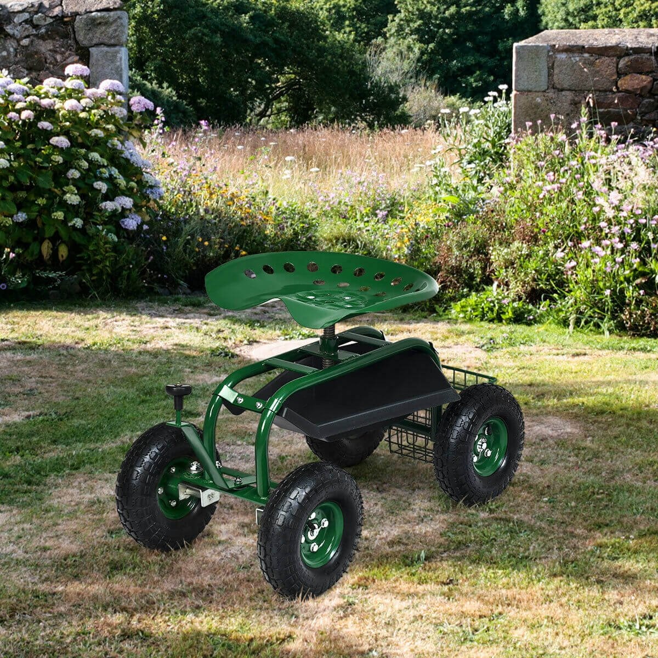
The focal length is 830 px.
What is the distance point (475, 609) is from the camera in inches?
102

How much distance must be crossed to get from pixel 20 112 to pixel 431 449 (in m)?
4.56

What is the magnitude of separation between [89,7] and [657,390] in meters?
5.63

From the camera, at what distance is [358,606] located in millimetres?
2623

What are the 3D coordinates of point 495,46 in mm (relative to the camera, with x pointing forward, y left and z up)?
(27969, -5581, 9460)

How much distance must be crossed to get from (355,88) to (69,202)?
14794 mm

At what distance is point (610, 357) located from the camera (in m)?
5.28

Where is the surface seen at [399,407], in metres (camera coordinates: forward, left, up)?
(2.85, -0.24, -0.27)

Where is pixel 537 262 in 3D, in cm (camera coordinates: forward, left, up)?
(607, -152, 49)

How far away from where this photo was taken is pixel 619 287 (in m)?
5.67

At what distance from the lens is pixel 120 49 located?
7.23 meters

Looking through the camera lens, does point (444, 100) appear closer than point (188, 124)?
No

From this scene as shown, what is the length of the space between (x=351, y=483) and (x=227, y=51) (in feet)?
58.2

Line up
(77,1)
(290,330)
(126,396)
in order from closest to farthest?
(126,396) → (290,330) → (77,1)

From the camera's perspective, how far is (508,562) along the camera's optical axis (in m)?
2.88

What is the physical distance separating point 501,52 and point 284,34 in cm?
1069

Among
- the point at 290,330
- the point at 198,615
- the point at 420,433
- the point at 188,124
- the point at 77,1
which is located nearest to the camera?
the point at 198,615

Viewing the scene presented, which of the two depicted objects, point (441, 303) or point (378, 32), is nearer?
point (441, 303)

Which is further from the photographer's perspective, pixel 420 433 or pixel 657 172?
pixel 657 172

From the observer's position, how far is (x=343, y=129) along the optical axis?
16.8 metres

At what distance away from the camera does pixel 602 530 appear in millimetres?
3109

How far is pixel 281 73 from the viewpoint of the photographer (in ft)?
66.2

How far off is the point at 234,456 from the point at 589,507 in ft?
5.13
